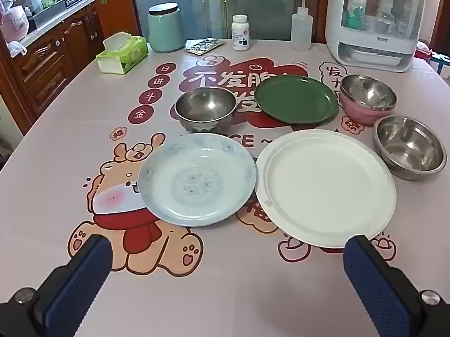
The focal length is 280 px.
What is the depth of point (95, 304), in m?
0.297
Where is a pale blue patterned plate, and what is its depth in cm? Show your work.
Pixel: (197, 178)
Edges: (137, 181), (256, 178)
Span in pixels = √((256 − 137)² + (181 − 178)²) = 119 px
Real span ≈ 17.9 cm
Depth = focal length × real span ÷ span in pixels = 280 × 17.9 ÷ 119 = 42.1 cm
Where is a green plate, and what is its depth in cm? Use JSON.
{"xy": [296, 100], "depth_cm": 56.0}
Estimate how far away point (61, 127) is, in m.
0.561
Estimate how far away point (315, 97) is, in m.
0.561
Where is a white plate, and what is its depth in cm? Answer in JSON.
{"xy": [325, 187], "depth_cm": 40.7}
